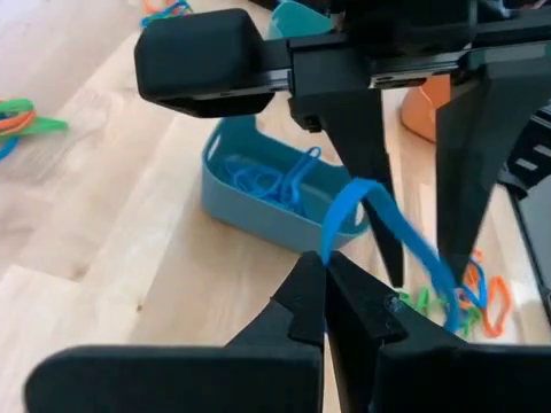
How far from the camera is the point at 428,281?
38.1 centimetres

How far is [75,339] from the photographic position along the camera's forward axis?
0.818 ft

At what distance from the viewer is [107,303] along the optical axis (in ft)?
0.88

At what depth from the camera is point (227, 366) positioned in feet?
0.12

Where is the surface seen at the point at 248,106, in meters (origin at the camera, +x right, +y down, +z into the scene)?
(-0.012, -0.045, 0.167)

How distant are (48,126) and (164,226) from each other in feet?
0.46

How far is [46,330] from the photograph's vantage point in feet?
0.81

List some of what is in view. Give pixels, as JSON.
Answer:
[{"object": "blue rubber band", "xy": [414, 240]}]

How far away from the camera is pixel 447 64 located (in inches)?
5.04

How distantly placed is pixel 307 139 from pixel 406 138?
171 mm

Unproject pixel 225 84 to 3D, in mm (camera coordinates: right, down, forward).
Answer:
(-15, -38, 117)

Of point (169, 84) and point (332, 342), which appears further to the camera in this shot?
point (169, 84)

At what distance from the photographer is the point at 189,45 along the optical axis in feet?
0.38

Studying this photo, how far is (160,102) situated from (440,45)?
94 mm

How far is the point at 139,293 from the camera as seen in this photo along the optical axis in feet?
0.92

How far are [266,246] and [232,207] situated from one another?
5.5cm

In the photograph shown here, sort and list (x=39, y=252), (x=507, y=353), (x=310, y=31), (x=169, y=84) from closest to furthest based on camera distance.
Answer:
(x=507, y=353)
(x=169, y=84)
(x=39, y=252)
(x=310, y=31)

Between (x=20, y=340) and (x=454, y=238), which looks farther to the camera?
(x=20, y=340)
